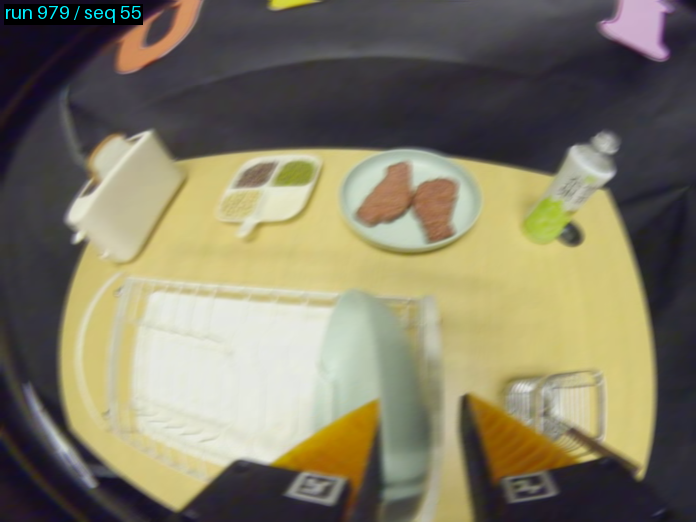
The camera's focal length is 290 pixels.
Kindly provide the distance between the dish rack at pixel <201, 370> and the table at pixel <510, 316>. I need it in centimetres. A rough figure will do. 41 centimetres
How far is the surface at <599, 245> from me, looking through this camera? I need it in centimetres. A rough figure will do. 35 centimetres
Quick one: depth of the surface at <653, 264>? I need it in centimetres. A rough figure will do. 50 centimetres
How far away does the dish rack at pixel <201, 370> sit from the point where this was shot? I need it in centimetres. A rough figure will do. 32 centimetres
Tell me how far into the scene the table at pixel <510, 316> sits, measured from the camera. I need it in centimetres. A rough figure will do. 32 centimetres
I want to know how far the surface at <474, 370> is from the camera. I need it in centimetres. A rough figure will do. 29 centimetres
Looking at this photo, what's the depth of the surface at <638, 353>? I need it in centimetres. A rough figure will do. 24 centimetres
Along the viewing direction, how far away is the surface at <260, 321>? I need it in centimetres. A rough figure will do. 35 centimetres
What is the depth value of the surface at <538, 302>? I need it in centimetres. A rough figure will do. 33 centimetres
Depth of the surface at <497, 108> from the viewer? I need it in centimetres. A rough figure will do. 44 centimetres
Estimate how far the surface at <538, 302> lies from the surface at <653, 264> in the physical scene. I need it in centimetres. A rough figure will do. 65 centimetres
